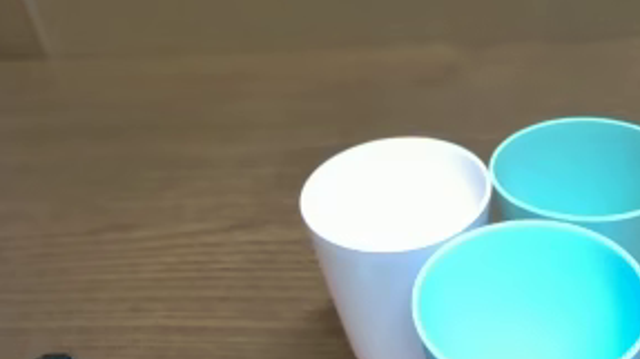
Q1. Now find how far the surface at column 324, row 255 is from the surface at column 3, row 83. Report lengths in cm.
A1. 49.3 cm

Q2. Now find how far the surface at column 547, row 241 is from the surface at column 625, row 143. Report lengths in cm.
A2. 7.7 cm

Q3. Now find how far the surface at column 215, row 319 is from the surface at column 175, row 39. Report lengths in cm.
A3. 36.2 cm

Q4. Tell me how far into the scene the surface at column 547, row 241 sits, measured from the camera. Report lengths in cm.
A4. 25.1 cm

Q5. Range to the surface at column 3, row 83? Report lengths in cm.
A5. 67.3 cm

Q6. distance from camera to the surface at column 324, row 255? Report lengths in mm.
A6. 276 mm

